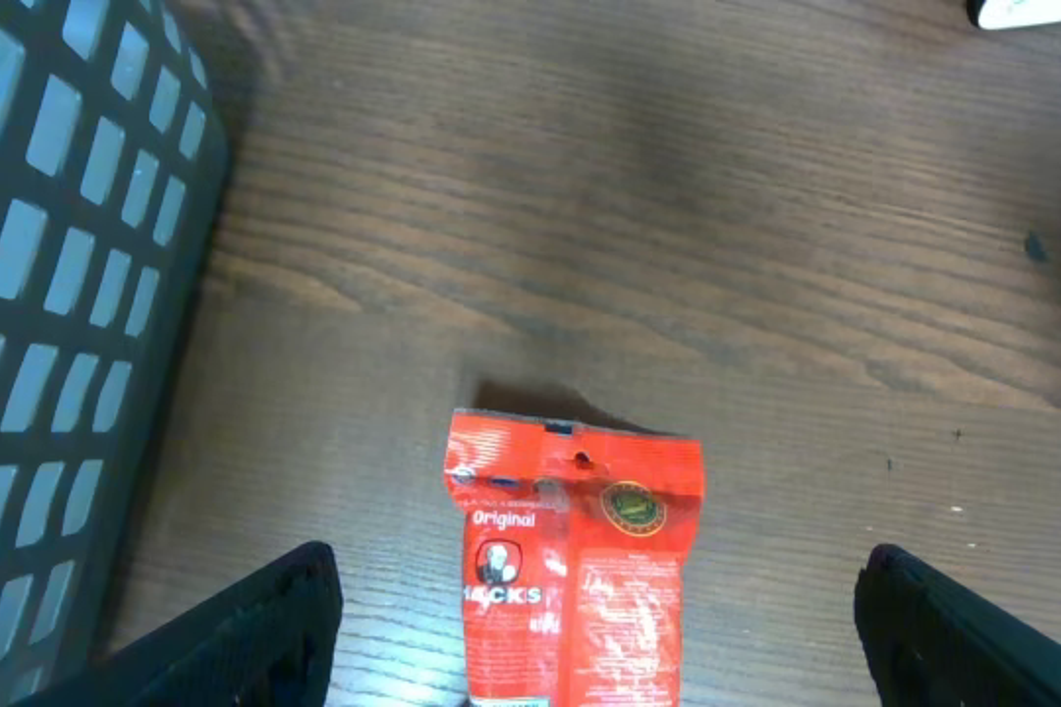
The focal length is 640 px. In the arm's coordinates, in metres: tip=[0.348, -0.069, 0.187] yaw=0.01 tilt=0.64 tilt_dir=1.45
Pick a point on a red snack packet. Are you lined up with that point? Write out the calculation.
Red snack packet: at (578, 497)
Going straight down, the gripper lands at: (551, 511)
Offset right in the picture ≈ 0.011 m
Offset up in the picture ≈ 0.005 m
Picture right, in the arm's axes = (cos(yaw), sin(yaw)) = (cos(0.01), sin(0.01)) = (1.000, 0.010)
Picture up, in the arm's axes = (-sin(yaw), cos(yaw)) = (-0.010, 1.000)
Move = offset right × picture right + offset up × picture up = 0.011 × (1.000, 0.010) + 0.005 × (-0.010, 1.000) = (0.011, 0.005) m
Target = tip + move = (0.348, -0.069) + (0.011, 0.005) = (0.359, -0.064) m
Length of the move = √(0.011² + 0.005²) = 0.012 m
Lined up (within 0.02 m)? 0.012 < 0.02, so yes
